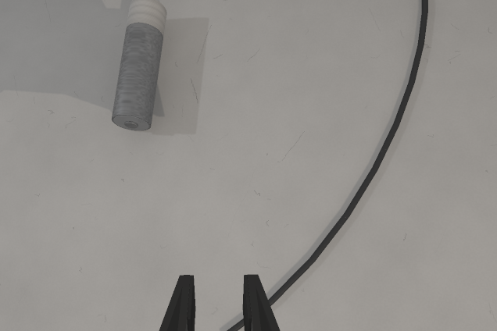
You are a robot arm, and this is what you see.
<question>How far are the pincers' tips from the battery near (140, 65) (centimetres)?</question>
<answer>14.0 cm.</answer>
<question>Distance of pixel (373, 94) from the lens (centimetres)?</question>
<answer>19.8 cm.</answer>
<question>What depth would a depth sensor at the camera report for pixel (178, 15) (centimetres)?</question>
<answer>22.5 cm.</answer>
<question>Tell me how far the end effector's fingertips are from pixel (453, 108). Answer in centimetres.</question>
<answer>16.4 cm.</answer>
<question>Before grasping pixel (373, 94), should you move the gripper right? True or false?</question>
<answer>True.</answer>
